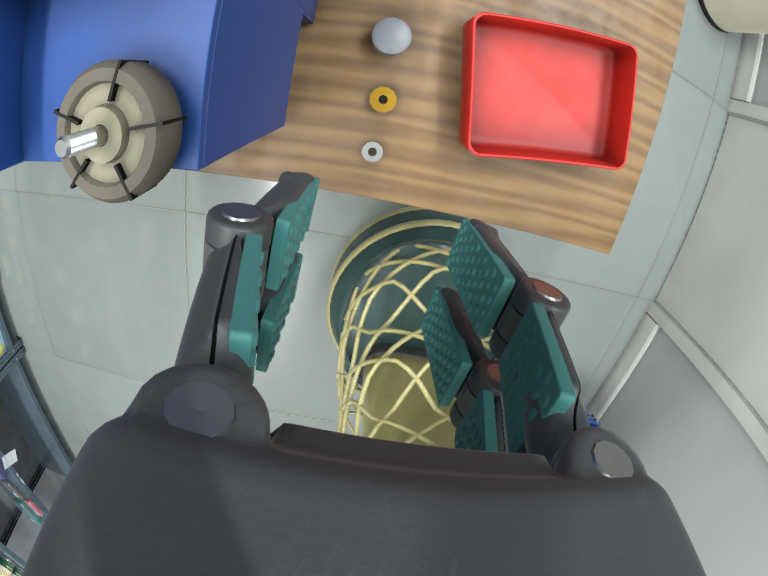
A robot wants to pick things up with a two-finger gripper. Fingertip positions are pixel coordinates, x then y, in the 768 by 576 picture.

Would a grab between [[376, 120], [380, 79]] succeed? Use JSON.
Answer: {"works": true}

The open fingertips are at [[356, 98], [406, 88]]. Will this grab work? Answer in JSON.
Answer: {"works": true}

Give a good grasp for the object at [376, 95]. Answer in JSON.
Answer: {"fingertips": [[359, 100], [405, 100]]}

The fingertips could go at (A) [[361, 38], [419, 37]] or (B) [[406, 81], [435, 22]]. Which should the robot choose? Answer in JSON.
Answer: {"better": "A", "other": "slips"}

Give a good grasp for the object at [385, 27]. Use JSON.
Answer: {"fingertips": [[361, 29], [419, 48]]}

